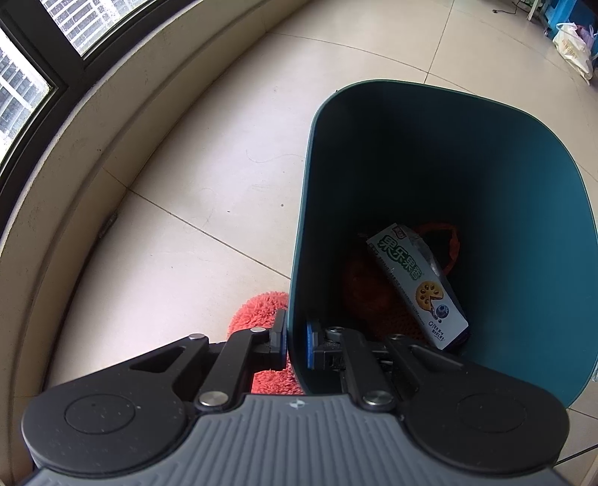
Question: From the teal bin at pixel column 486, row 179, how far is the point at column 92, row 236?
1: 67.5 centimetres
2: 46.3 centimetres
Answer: 1

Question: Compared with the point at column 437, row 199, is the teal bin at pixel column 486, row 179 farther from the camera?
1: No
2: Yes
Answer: 1

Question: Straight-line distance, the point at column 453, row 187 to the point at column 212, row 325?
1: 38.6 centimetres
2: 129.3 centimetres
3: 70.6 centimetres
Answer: 1

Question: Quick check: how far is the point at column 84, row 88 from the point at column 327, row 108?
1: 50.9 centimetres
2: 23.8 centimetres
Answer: 1

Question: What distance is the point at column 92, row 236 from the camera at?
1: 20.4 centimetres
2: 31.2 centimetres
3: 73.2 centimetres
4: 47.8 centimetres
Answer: 4

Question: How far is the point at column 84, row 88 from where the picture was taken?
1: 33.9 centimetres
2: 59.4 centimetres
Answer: 1

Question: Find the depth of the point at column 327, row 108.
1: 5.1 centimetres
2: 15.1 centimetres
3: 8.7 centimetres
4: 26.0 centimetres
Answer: 2

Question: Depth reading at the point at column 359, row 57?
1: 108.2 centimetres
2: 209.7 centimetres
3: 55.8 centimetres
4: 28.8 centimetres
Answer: 3

